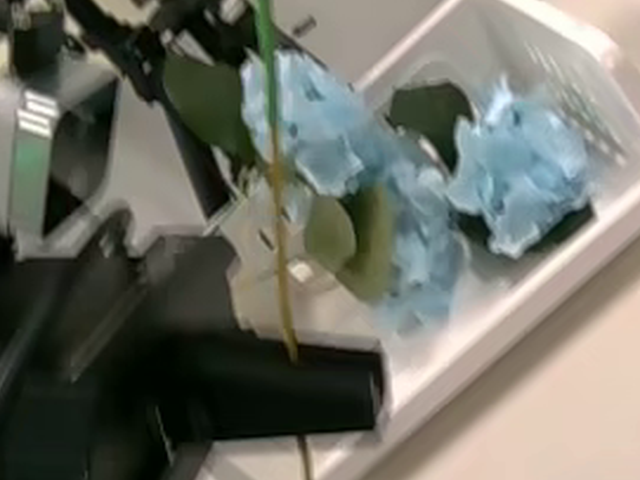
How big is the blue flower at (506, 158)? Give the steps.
Physical size ~ 9.0 cm
Endpoints: (475, 123), (560, 218)
Size in pixels = sqrt((560 - 475)**2 + (218 - 123)**2) = 127 px
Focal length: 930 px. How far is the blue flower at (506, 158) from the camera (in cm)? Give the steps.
Depth = focal length * physical size / size in pixels = 930 * 9.0 / 127 = 65.9 cm
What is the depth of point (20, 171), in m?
0.272
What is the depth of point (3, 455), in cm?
23.6
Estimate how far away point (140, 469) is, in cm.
26.7
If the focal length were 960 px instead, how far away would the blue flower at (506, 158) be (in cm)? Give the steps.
Depth = focal length * physical size / size in pixels = 960 * 9.0 / 127 = 68.0 cm
